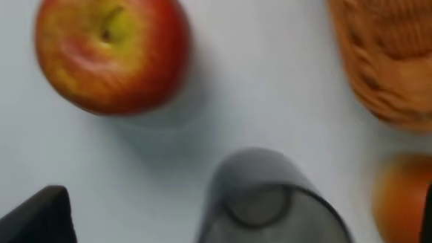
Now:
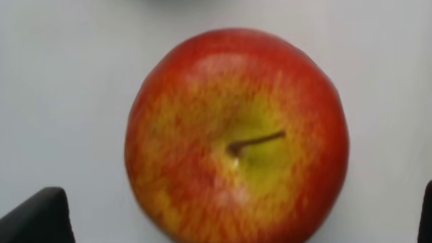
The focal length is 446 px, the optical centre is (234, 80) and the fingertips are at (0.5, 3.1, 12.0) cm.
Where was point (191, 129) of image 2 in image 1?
[69, 26]
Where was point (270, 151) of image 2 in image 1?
[124, 28]
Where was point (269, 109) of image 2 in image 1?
[115, 1]
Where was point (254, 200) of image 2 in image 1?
[122, 60]
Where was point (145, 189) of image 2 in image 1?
[50, 72]
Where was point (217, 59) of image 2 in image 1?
out of view
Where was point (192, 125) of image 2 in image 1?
[69, 23]
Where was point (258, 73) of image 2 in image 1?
out of view
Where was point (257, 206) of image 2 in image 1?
[125, 64]
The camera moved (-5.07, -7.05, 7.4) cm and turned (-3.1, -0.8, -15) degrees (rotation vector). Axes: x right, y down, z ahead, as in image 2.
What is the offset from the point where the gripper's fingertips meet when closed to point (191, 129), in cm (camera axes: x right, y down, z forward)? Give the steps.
In image 1: (69, 26)
Lens distortion: small
With the camera's turn undone = (69, 26) rotated by (3.1, 0.8, 15) degrees = (97, -39)
Shift in y = -39 - 129 = -168 px
Pixels from centre = -39 - 80 = -119 px
Depth = (focal length · move down - pixels from centre · move ahead) / shift = (446 · (-7.05) - (-119) · 7.4) / (-168) = (-3144.3 - (-880.6)) / (-168) = -2263.7 / (-168) = 13.5 cm
Right of the camera = (x - centre x) · depth / focal length = (191 - 234) · 13.5 / 446 = -1.3 cm
Down from the camera = (y - centre y) · depth / focal length = (129 - 80) · 13.5 / 446 = 1.5 cm
From the fingertips = (right, down, depth) - fingertips = (-1.3, 1.5, 13.5) - (0.5, 3.1, 12.0) = (-1.8, -1.6, 1.5) cm
Between the fingers? no
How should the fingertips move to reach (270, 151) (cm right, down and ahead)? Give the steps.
In image 1: (124, 28)
Lens distortion: small
With the camera's turn undone = (124, 28) rotated by (3.1, 0.8, 15) degrees = (150, -22)
Shift in y = -22 - 151 = -173 px
Pixels from centre = -22 - 80 = -102 px
Depth = (focal length · move down - pixels from centre · move ahead) / shift = (446 · (-7.05) - (-102) · 7.4) / (-173) = (-3144.3 - (-754.8)) / (-173) = -2389.5 / (-173) = 13.8 cm
Right of the camera = (x - centre x) · depth / focal length = (270 - 234) · 13.8 / 446 = 1.1 cm
Down from the camera = (y - centre y) · depth / focal length = (151 - 80) · 13.8 / 446 = 2.2 cm
From the fingertips = (right, down, depth) - fingertips = (1.1, 2.2, 13.8) - (0.5, 3.1, 12.0) = (0.6, -0.9, 1.8) cm
Between the fingers? no
